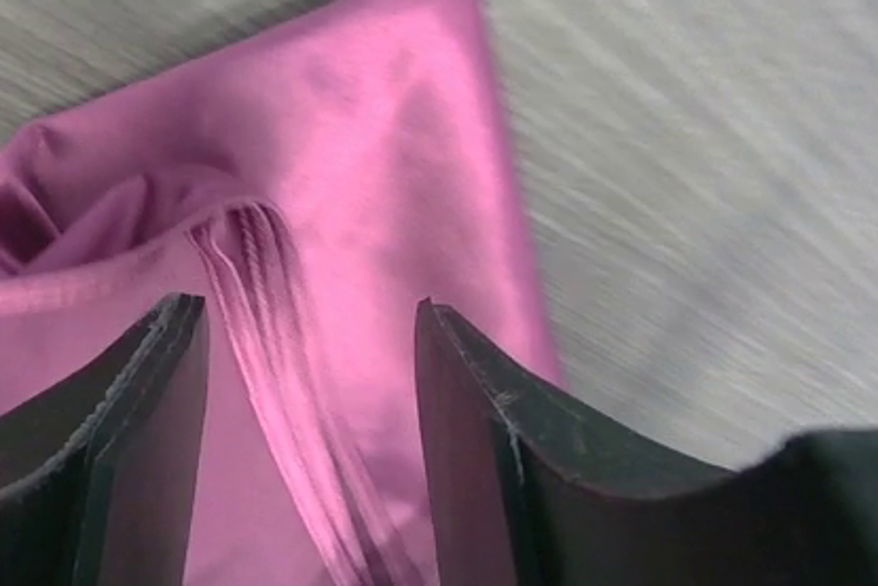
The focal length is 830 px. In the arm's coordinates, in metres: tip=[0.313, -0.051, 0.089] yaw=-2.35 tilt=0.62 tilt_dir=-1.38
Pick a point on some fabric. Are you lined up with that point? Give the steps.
Fabric: pixel (309, 178)
Going straight down, the gripper lands at: (218, 206)
Error right in the image ≈ 0.028 m
Error up in the image ≈ 0.001 m
Image right, in the arm's axes = (cos(yaw), sin(yaw)) = (cos(-2.35), sin(-2.35)) = (-0.703, -0.711)
Image up, in the arm's axes = (-sin(yaw), cos(yaw)) = (0.711, -0.703)
Move = error right · image right + error up · image up = 0.028 · (-0.703, -0.711) + 0.001 · (0.711, -0.703) = (-0.019, -0.021) m
Target = tip + move = (0.313, -0.051) + (-0.019, -0.021) = (0.294, -0.072) m
Distance to move = √((-0.019)² + (-0.021)²) = 0.028 m
Lined up (within 0.02 m)? 0.028 ≥ 0.02, so no
